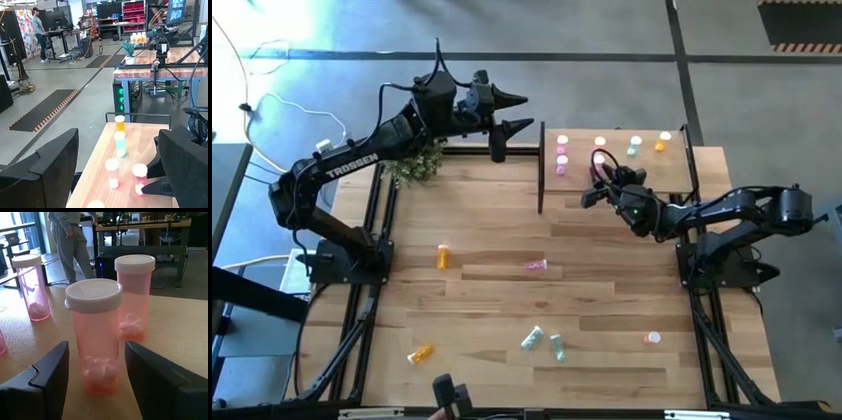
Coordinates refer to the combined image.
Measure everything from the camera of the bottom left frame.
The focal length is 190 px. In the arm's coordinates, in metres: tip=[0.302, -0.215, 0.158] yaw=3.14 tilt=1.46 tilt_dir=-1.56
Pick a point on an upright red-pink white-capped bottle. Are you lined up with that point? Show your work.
Upright red-pink white-capped bottle: at (95, 336)
Going straight down, the gripper lands at: (100, 348)
Gap right in the image ≈ -0.002 m
Gap up in the image ≈ -0.016 m, ignoring height (the point only appears above the landing spot because of the viewpoint)
Image right, in the arm's axes = (cos(yaw), sin(yaw)) = (cos(3.14), sin(3.14)) = (-1.000, 0.002)
Image up, in the arm's axes = (-sin(yaw), cos(yaw)) = (-0.002, -1.000)
Move = gap right · image right + gap up · image up = -0.002 · (-1.000, 0.002) + (-0.016) · (-0.002, -1.000) = (0.002, 0.016) m
New position = tip + move = (0.302, -0.215) + (0.002, 0.016) = (0.304, -0.199) m
Length of the move = √(0.002² + 0.016²) = 0.016 m
Lined up (within 0.02 m)? 0.016 < 0.02, so yes
